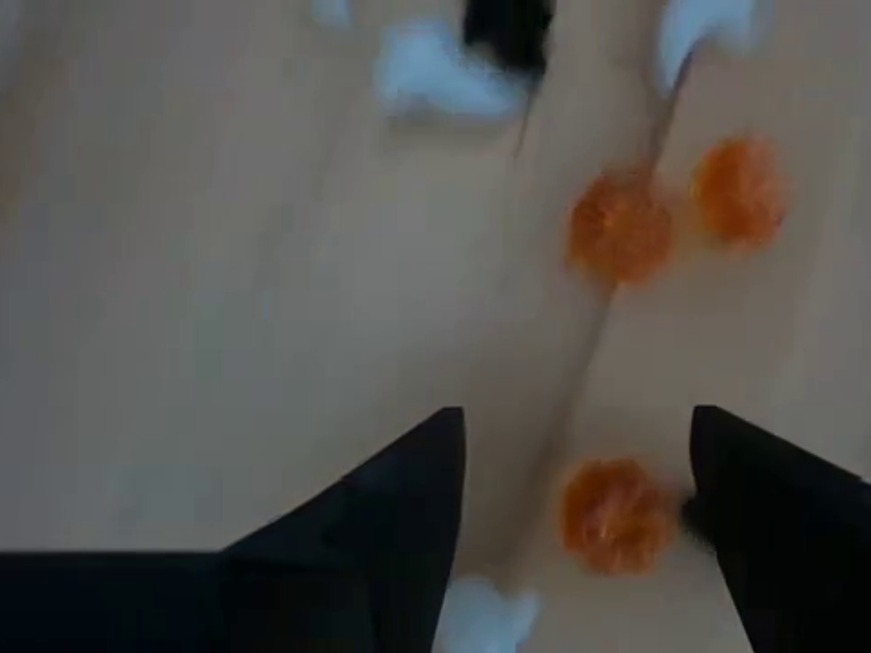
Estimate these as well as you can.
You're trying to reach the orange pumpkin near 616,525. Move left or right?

right

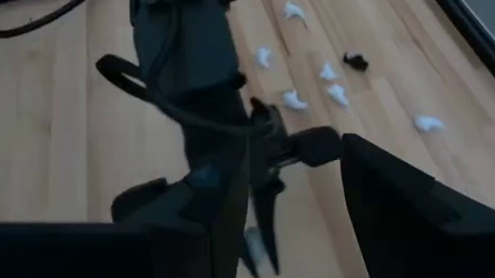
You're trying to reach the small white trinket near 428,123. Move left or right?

right

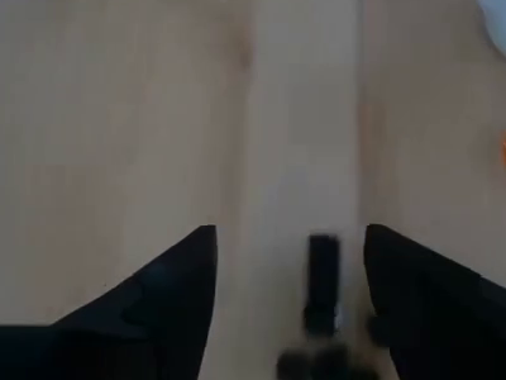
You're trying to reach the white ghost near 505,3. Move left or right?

right

